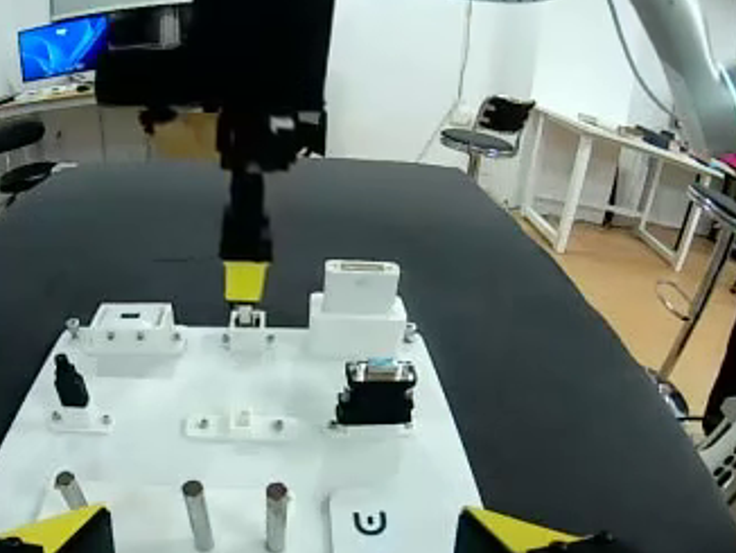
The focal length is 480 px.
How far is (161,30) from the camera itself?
264.0 cm

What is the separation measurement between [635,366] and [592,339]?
1.76 inches

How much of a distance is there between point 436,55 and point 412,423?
3052 millimetres

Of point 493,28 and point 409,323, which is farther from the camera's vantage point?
point 493,28

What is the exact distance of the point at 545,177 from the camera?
2887 mm

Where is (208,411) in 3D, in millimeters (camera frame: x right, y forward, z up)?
(-85, 240, -73)

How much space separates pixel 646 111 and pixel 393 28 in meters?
1.782

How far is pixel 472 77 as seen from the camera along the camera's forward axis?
9.549ft

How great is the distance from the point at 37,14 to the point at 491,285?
11.576ft

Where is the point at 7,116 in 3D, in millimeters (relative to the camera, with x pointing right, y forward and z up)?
(-1916, 1979, 985)

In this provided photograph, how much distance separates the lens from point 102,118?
2.566 metres

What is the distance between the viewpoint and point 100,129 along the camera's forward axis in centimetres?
259.8

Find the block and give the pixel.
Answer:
(360,299)

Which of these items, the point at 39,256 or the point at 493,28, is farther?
the point at 493,28

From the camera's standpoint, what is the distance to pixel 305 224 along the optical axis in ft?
1.667

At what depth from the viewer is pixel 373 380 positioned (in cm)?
22.3

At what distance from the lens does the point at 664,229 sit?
3.367m

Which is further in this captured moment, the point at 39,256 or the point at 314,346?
the point at 39,256
